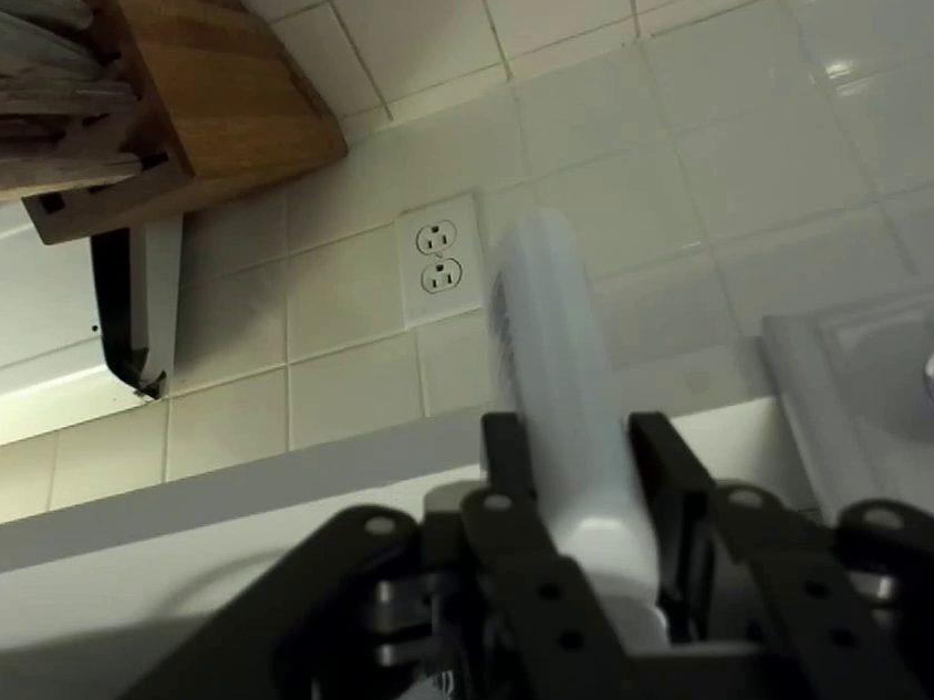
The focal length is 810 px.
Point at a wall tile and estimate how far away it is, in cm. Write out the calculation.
Position in the image: (344, 296)
Edges: (288, 308), (399, 276)
Apparent size = sqrt((399 - 288)^2 + (308 - 276)^2) = 116 px
Actual size ≈ 9.8 cm
Distance from the camera = focal length * actual size / apparent size = 810 * 9.8 / 116 = 68.4 cm
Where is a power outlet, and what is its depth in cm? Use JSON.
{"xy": [439, 258], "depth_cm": 65.6}
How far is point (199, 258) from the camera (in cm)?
74.2
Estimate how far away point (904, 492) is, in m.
0.180
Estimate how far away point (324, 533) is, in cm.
12.0
